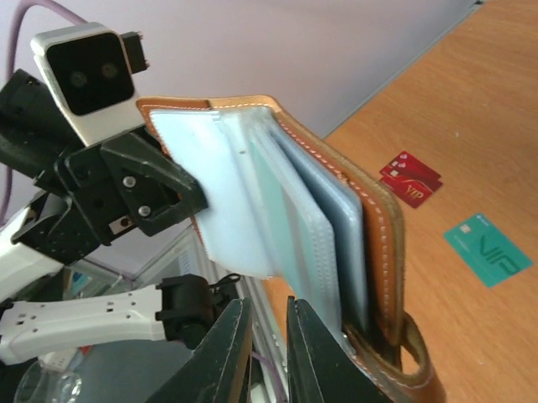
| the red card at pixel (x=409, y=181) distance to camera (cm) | 50.1 |
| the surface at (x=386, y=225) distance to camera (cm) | 7.7 |
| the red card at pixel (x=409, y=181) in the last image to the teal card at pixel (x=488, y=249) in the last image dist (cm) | 14.8 |
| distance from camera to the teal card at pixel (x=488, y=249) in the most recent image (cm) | 38.9 |
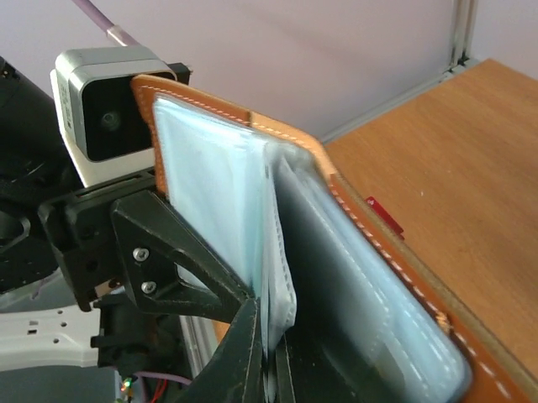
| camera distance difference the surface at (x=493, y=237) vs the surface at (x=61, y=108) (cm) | 32.0 |
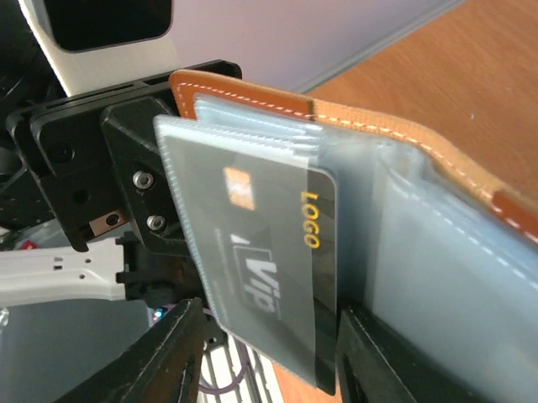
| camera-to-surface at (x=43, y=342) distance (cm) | 58.0 |
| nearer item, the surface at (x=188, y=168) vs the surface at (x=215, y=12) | surface at (x=188, y=168) |
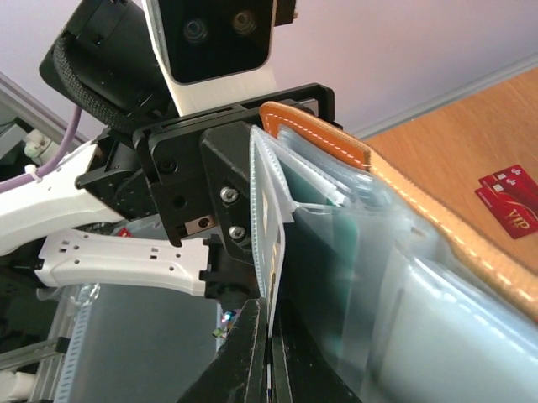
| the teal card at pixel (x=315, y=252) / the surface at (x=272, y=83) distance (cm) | 8.9 |
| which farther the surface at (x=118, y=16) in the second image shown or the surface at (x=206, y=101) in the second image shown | surface at (x=118, y=16) in the second image shown |
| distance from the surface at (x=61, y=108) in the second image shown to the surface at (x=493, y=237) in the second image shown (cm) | 52.0 |
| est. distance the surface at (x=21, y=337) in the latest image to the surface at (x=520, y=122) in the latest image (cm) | 109.5 |
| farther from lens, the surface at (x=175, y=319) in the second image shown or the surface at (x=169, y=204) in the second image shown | surface at (x=175, y=319) in the second image shown |
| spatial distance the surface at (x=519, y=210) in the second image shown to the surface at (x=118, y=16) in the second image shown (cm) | 63.0 |
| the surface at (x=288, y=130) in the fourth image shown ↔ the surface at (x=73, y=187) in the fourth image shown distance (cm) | 22.2 |
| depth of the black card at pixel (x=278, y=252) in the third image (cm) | 8.2 |
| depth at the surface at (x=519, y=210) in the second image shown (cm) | 46.5 |
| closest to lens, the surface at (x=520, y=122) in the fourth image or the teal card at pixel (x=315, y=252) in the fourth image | teal card at pixel (x=315, y=252) in the fourth image |
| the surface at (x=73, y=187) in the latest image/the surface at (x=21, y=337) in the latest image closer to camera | surface at (x=73, y=187) in the latest image |
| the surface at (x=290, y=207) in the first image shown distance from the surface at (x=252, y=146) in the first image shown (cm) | 3.7 |
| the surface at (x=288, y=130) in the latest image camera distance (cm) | 10.4 |
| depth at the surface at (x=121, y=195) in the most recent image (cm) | 25.0 |
